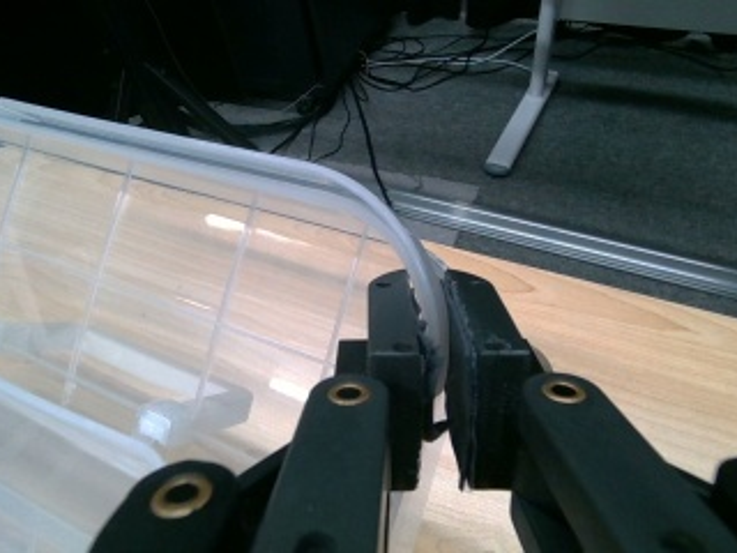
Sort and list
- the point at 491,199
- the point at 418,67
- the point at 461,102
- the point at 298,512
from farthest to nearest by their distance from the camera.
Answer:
1. the point at 418,67
2. the point at 461,102
3. the point at 491,199
4. the point at 298,512

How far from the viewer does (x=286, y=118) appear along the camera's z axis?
1.597m

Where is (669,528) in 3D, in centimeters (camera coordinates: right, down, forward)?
(2.9, 2.4, 4.6)

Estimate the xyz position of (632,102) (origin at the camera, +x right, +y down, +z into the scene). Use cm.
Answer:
(79.2, -52.2, 146.7)

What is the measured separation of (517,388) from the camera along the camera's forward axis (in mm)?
75

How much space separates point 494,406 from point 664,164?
1476 mm

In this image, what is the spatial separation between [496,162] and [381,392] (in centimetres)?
135.4

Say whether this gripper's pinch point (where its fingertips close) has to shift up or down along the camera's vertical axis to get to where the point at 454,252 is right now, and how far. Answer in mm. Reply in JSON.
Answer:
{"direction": "up", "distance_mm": 24}

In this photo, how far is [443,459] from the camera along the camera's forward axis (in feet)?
0.878

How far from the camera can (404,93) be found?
1.648m

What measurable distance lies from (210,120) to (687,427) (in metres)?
1.440

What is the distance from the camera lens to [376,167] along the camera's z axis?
4.721ft

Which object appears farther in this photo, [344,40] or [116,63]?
[344,40]

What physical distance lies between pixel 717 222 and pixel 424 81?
97.8 cm

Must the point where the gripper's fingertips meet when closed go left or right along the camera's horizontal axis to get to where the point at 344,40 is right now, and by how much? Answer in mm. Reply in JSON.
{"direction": "left", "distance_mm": 88}

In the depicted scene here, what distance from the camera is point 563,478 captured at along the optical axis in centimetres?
5.7

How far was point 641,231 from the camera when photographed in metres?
1.170

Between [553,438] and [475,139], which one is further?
[475,139]

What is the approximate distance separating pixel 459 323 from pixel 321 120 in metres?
1.615

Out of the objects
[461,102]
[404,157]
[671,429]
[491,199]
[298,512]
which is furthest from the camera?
[461,102]

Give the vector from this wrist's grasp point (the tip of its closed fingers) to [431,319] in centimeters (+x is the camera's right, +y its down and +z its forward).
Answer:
(-0.1, 0.2, -1.7)

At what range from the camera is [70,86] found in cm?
129.3

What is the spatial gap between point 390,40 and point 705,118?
43.03 inches

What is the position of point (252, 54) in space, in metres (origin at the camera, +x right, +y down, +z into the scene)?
(-0.345, -0.663, 1.500)

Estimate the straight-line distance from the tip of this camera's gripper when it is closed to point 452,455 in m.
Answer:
0.184

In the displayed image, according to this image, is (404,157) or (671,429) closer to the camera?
(671,429)

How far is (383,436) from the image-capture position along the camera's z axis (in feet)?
0.203
